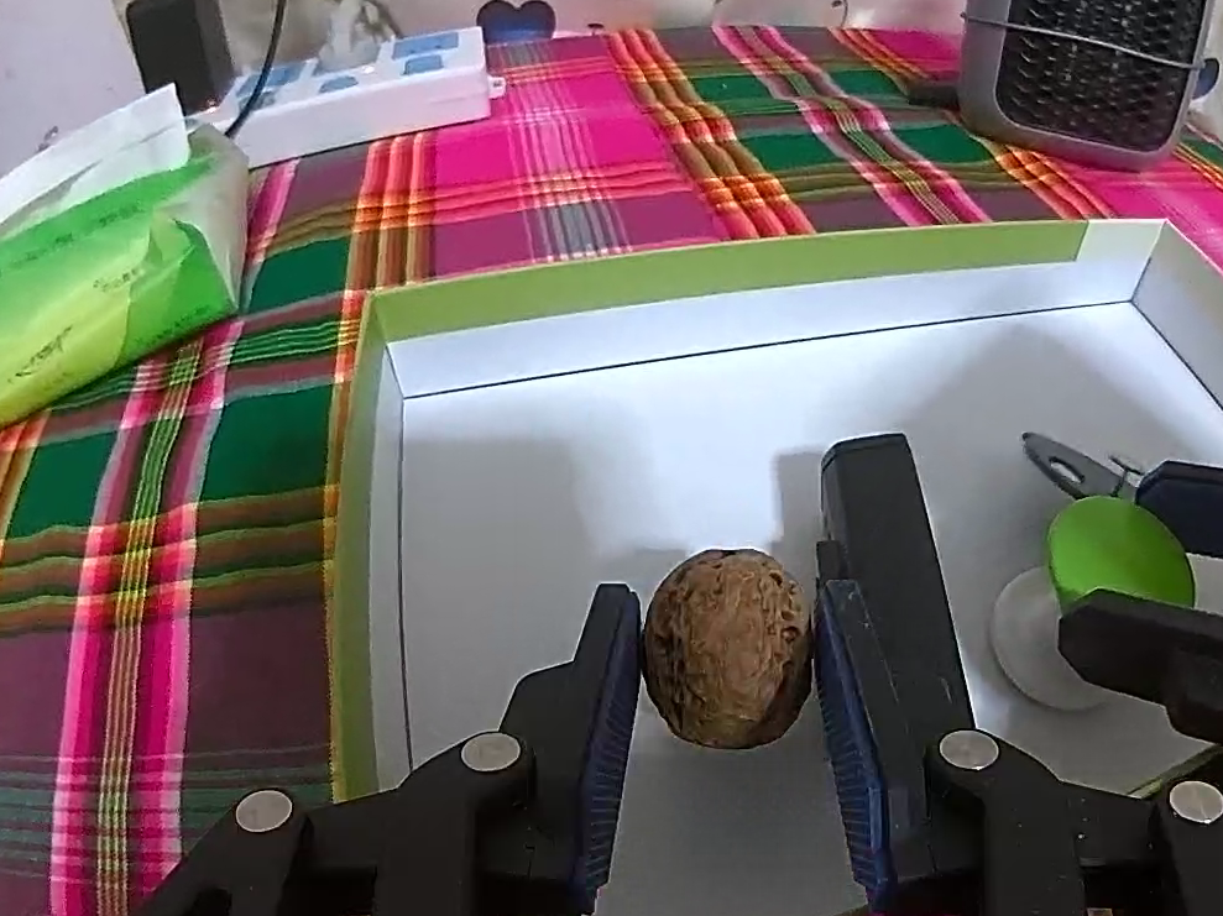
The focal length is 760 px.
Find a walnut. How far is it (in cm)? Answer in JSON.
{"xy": [727, 650], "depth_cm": 10.4}
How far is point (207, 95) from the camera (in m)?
0.278
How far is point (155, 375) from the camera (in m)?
0.192
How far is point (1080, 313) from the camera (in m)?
0.232
